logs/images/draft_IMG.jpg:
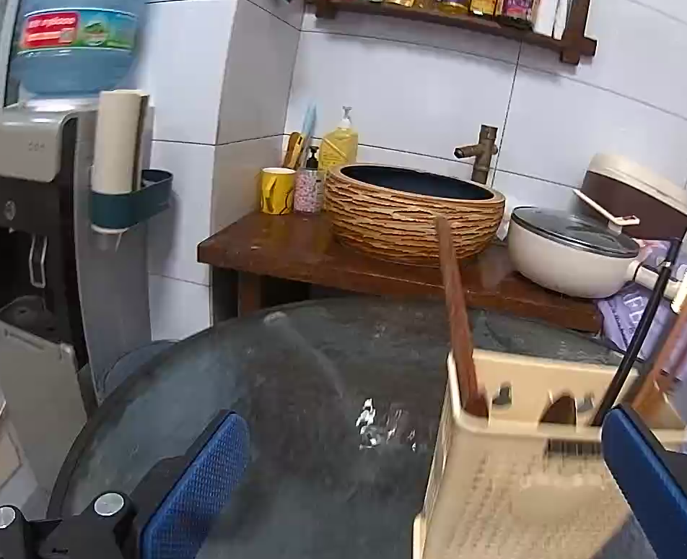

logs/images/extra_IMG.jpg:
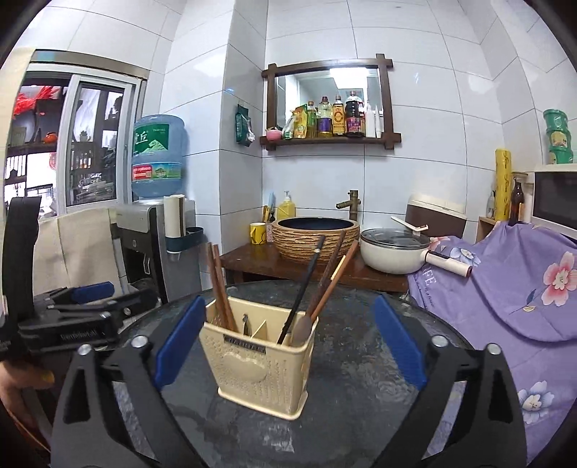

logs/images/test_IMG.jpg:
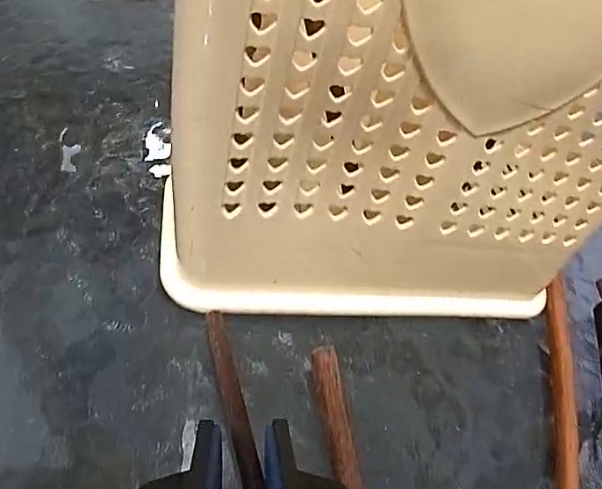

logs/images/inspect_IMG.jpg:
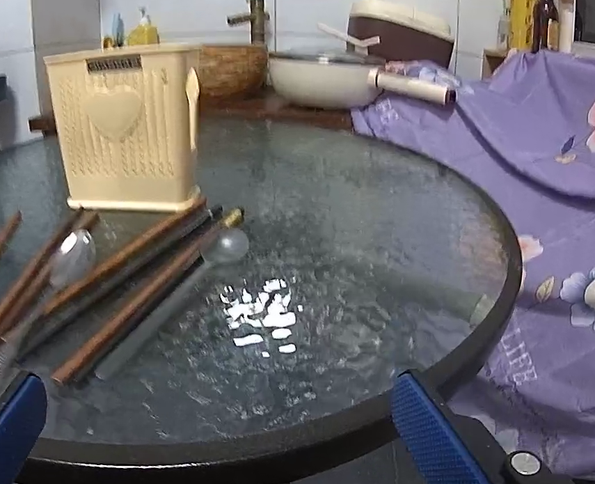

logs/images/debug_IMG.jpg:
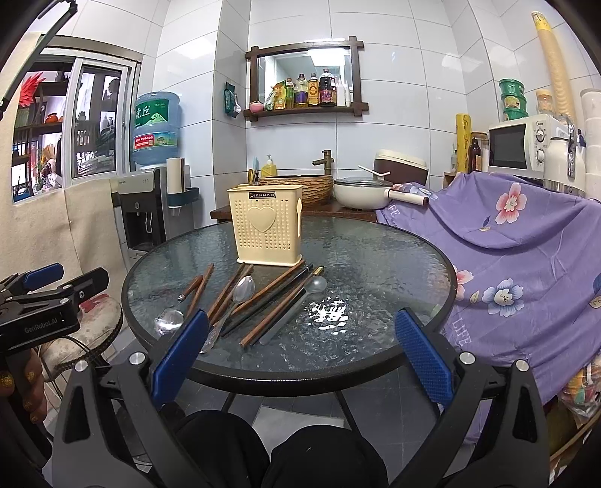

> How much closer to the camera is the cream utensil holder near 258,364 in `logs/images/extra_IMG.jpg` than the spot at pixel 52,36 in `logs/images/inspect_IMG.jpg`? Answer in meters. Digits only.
0.733
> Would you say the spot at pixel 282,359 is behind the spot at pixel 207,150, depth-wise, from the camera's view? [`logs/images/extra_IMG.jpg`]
No.
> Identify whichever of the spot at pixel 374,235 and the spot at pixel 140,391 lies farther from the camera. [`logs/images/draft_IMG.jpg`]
spot at pixel 374,235
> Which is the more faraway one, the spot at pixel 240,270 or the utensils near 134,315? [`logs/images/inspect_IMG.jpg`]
spot at pixel 240,270
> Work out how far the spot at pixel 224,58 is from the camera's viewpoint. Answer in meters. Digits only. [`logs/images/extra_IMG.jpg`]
0.813
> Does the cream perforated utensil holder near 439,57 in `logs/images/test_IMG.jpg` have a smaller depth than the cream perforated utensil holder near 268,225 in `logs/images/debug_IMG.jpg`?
Yes.
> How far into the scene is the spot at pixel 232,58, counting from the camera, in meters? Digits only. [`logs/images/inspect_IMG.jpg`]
0.925
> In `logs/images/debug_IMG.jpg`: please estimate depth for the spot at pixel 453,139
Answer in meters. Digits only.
1.126
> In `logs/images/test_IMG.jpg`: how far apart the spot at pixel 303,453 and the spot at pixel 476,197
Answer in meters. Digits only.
0.079
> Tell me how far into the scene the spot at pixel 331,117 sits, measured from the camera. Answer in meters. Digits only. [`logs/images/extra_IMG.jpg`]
1.017
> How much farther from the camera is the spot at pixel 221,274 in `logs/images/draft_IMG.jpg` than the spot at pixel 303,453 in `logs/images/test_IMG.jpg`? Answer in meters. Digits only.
0.827
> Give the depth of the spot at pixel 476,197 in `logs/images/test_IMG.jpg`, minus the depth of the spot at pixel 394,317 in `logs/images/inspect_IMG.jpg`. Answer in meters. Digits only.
-0.141
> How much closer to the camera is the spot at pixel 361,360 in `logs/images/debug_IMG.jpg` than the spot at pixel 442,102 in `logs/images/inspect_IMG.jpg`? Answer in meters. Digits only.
0.587
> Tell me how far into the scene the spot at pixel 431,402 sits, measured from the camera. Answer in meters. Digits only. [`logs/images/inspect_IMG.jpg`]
0.096
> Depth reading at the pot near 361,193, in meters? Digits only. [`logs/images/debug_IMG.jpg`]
0.945
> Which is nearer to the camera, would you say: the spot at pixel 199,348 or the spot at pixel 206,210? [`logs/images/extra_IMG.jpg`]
spot at pixel 199,348
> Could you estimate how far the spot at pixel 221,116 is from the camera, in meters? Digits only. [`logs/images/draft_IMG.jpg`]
0.822
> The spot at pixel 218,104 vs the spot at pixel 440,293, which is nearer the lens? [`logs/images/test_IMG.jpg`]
spot at pixel 218,104
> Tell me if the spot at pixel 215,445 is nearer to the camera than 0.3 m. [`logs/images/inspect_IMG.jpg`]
Yes.
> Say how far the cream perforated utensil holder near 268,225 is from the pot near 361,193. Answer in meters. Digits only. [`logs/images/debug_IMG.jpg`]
0.620
